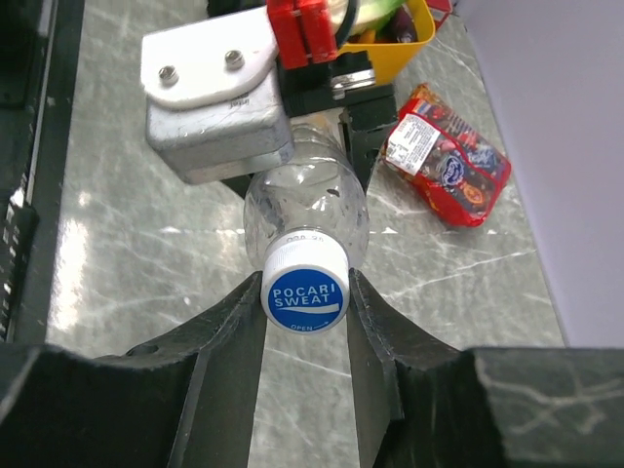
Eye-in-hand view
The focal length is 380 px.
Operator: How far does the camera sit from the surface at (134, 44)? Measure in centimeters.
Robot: roughly 52.7 cm
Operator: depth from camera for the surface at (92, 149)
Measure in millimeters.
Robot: roughly 457 mm
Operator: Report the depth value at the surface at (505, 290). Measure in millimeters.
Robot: roughly 601 mm
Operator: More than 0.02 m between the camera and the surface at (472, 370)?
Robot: yes
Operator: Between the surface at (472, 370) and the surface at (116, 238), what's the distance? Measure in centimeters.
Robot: roughly 46.7 cm
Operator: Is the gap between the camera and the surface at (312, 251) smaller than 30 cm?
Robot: yes
